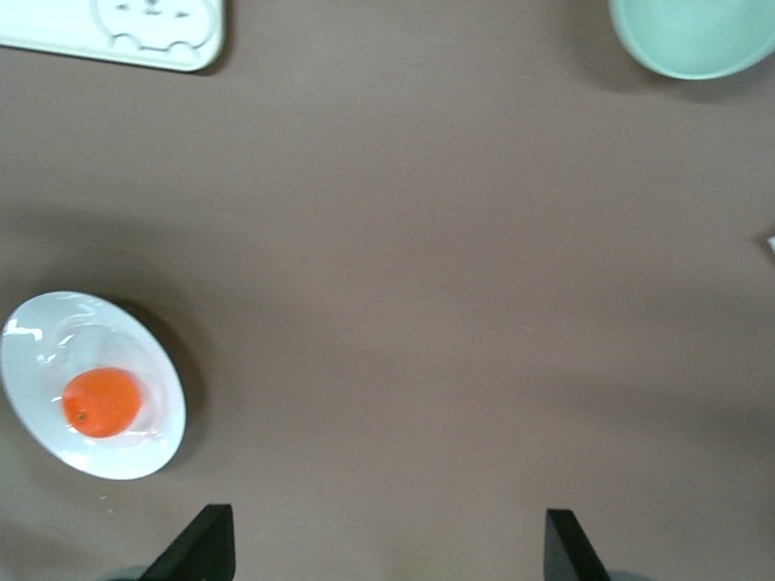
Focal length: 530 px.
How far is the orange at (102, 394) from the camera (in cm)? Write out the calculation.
Real span ≈ 7.4 cm
Endpoints: (102, 367), (102, 437)
Apparent span = 437 − 367 = 70 px
Distance = focal length × real span ÷ apparent span = 530 × 7.4 ÷ 70 = 56.0 cm
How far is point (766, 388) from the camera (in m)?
0.467
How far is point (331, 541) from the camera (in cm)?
62.0
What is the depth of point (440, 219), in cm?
47.4
